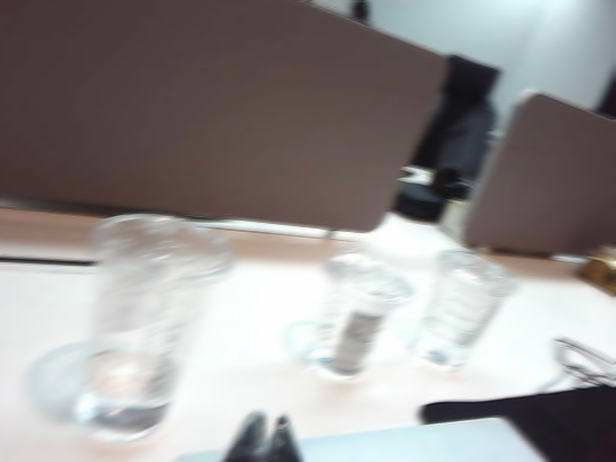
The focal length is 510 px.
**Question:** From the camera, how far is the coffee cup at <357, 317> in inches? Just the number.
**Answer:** 19.3

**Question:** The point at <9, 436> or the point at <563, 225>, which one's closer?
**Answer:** point at <9, 436>

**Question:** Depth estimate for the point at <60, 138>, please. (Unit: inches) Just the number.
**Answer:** 24.9

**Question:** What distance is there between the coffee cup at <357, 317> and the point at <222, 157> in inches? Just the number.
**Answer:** 13.8

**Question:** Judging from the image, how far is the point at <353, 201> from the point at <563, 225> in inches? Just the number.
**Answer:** 22.8

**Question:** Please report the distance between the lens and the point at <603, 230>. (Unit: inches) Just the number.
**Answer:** 48.1

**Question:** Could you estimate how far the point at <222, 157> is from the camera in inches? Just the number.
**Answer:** 28.8

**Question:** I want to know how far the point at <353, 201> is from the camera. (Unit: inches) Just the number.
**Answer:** 34.4

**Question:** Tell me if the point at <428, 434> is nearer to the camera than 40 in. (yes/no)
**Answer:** yes

